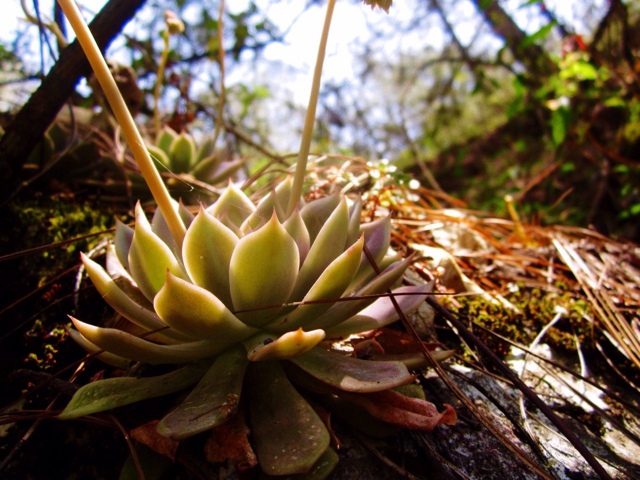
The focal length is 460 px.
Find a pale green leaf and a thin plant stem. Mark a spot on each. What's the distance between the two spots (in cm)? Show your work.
Pale green leaf: pixel (145, 347), depth ≈ 19.7 cm
Thin plant stem: pixel (160, 80), depth ≈ 45.7 cm
Difference across the image ≈ 21.9 cm
Depth difference = 45.7 − 19.7 = 26.0 cm
Total distance = √(difference across the image² + depth difference²) = √(21.9² + 26.0²) = 34.0 cm
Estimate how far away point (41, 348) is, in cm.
26.0
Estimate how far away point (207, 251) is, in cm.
21.7
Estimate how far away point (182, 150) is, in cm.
43.8
